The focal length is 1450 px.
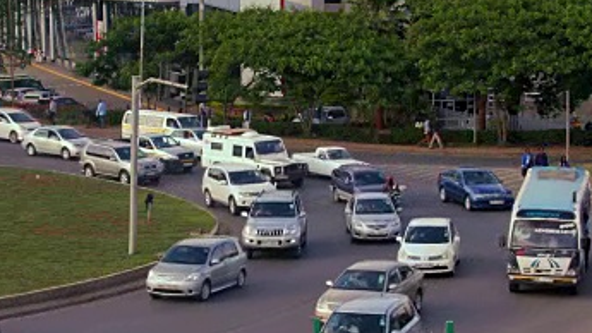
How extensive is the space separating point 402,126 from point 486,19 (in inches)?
294

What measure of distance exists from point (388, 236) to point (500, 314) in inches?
363

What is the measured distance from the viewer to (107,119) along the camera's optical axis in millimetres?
70956

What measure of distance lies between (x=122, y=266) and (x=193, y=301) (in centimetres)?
340

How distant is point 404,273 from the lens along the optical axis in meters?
31.0

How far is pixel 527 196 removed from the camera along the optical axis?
34.9 m

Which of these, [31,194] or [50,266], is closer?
[50,266]

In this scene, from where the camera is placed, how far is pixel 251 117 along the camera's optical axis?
230 feet

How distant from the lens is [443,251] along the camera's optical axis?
35580 mm

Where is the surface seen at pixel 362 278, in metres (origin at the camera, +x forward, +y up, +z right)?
(30.20, -2.32, 1.38)

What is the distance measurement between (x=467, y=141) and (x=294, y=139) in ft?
25.7

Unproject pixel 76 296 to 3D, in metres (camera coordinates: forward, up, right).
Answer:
(33.15, -2.97, -5.04)

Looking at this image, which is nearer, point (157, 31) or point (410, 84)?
point (410, 84)

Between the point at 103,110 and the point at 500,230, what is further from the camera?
the point at 103,110

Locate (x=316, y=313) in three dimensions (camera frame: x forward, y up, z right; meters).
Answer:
(29.59, -2.98, 0.42)

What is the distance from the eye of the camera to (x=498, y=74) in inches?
2506

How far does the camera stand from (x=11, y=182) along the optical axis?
5098 centimetres

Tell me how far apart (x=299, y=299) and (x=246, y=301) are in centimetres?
121

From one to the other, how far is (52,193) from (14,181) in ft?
10.6

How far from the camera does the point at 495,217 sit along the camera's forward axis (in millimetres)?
45651

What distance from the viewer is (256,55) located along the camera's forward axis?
6606 centimetres

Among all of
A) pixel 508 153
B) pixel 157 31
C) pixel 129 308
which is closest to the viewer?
pixel 129 308

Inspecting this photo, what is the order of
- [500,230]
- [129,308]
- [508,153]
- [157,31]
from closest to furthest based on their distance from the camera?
[129,308], [500,230], [508,153], [157,31]
